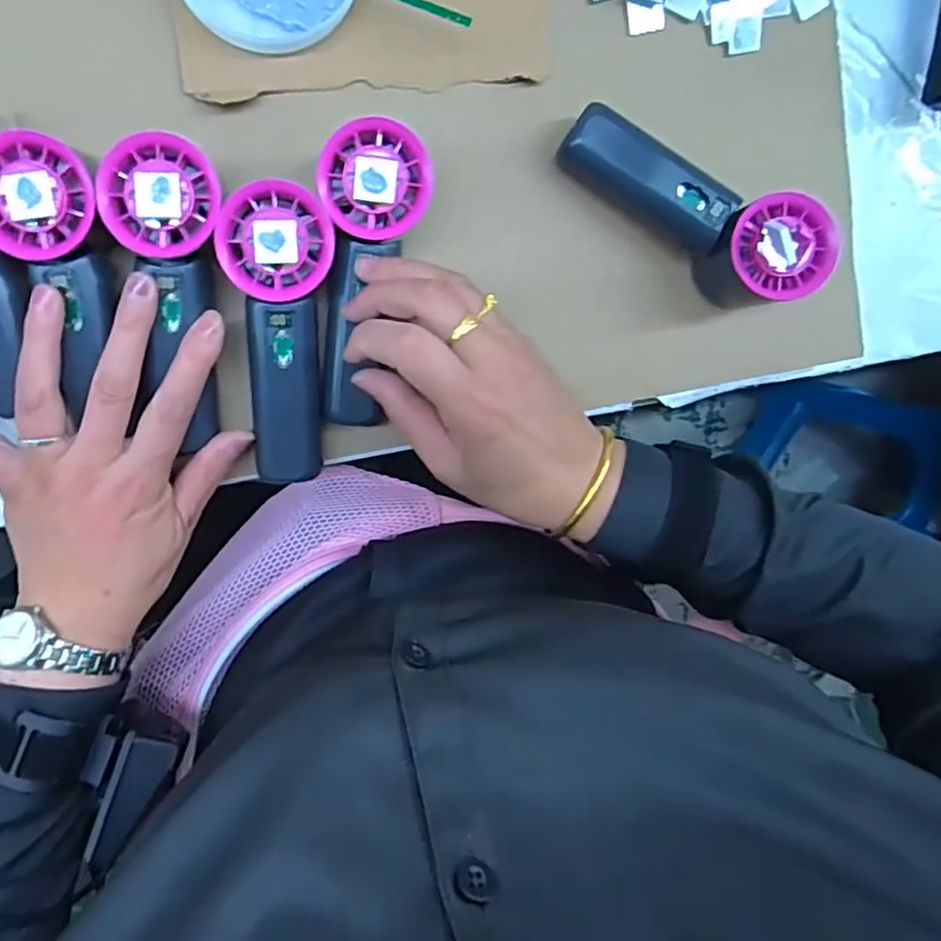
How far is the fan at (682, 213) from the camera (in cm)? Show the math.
Edge pixels: (556, 152), (833, 275)
Actual size ≈ 17.3 cm
Size in the image = √((833 - 556)² + (275 - 152)²) = 303 px
Focal length ≈ 640 px
Distance from the camera = focal length · actual size / size in the image = 640 · 17.3 / 303 = 36.5 cm
